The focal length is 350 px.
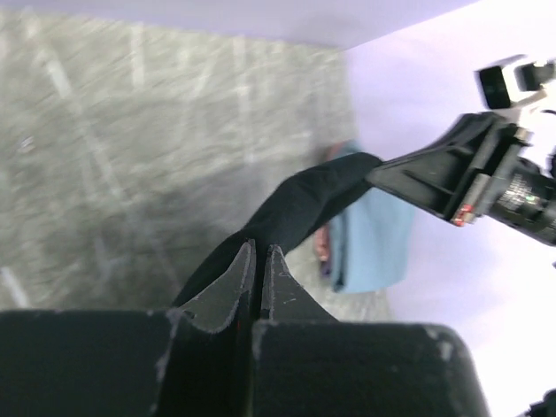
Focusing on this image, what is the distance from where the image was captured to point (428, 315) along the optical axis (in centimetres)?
78.5

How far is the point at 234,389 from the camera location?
0.203 ft

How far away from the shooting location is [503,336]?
2.326 ft

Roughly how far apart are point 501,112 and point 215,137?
0.288m

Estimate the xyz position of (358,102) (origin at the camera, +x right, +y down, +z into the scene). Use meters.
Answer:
(0.169, -0.224, 0.732)

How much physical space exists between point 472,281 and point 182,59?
2.245 ft

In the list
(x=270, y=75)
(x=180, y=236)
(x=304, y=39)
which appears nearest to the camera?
(x=180, y=236)

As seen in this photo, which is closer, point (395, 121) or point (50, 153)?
point (50, 153)

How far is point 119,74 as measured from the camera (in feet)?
0.997

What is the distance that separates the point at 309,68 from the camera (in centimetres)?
58.8

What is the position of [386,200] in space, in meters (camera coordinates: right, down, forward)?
(0.192, -0.014, 0.615)

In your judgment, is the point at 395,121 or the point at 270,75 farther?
the point at 395,121

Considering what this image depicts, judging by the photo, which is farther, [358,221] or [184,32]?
[358,221]

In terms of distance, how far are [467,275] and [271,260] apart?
2.371 feet

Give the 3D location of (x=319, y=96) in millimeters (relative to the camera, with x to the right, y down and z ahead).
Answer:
(72, -197, 608)

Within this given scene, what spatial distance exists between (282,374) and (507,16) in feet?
2.374

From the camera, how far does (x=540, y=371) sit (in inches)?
27.07

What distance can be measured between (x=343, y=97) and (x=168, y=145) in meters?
0.454

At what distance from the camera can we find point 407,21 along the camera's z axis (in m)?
0.615

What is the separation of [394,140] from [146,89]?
0.532m

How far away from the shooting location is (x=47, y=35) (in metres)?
0.259

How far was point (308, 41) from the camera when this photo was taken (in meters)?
0.568

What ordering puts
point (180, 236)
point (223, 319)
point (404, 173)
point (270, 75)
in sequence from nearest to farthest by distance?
point (223, 319), point (404, 173), point (180, 236), point (270, 75)
